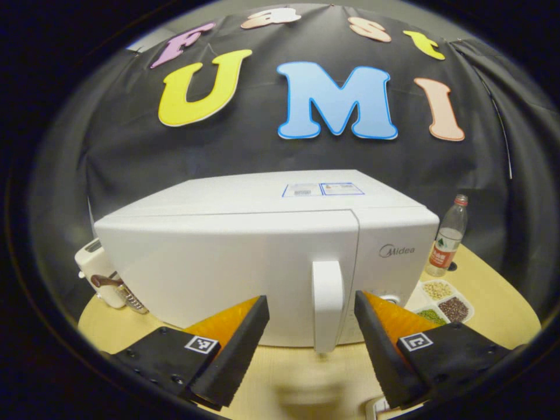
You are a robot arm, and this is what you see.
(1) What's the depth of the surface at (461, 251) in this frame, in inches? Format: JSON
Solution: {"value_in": 14.3}
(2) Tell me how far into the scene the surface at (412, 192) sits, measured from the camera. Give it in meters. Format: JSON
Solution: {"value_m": 0.489}
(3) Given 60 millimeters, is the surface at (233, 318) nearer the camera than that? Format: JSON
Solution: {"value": false}
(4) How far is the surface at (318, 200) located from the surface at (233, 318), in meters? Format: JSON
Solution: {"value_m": 0.132}
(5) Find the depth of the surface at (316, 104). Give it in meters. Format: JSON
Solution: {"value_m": 0.449}
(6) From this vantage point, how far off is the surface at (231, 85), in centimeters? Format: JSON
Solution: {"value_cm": 42.1}
